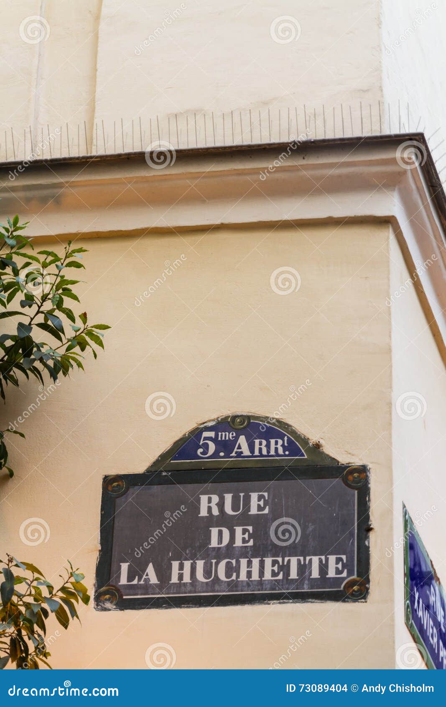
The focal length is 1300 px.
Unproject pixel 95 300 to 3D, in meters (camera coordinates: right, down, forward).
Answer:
(-0.84, -0.35, 8.53)

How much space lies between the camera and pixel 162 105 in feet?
29.9

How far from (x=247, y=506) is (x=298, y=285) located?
154 cm

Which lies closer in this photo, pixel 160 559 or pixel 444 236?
pixel 160 559

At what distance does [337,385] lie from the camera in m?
7.88

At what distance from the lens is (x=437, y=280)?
9.15m

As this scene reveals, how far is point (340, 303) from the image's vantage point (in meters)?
8.16

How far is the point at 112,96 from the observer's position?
9.23m

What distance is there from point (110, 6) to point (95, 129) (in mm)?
1082

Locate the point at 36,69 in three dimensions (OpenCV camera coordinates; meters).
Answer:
(-1.38, -2.11, 9.62)

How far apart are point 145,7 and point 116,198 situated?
1.67m

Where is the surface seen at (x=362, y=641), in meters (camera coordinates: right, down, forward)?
(0.76, 1.57, 7.06)

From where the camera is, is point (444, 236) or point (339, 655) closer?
point (339, 655)

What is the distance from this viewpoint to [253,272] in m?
8.38

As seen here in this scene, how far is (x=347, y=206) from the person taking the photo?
8.41 metres

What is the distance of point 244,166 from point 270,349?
124cm

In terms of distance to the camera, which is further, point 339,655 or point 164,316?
point 164,316

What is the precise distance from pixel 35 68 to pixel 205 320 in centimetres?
266

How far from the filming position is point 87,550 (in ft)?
25.2

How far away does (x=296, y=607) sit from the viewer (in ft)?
23.8

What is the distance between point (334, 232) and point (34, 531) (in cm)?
269
